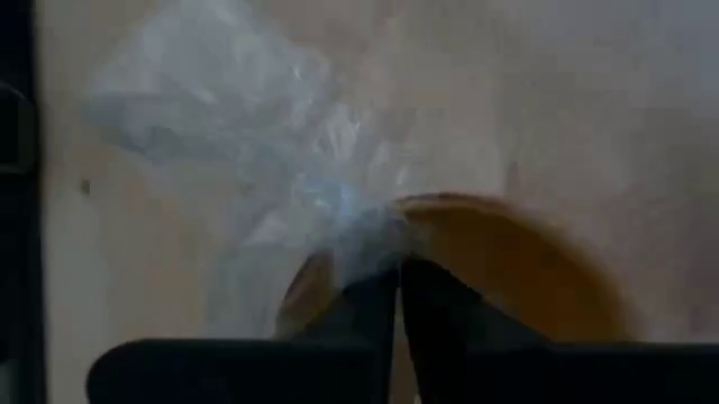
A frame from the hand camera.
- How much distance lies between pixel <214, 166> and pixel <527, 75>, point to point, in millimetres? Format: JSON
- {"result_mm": 187}
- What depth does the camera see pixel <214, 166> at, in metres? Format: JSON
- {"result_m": 0.205}
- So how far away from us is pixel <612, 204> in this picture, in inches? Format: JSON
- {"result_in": 7.9}
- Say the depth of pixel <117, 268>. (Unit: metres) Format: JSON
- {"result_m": 0.200}
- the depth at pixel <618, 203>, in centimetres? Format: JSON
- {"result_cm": 20.0}
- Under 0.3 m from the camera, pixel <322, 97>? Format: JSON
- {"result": true}
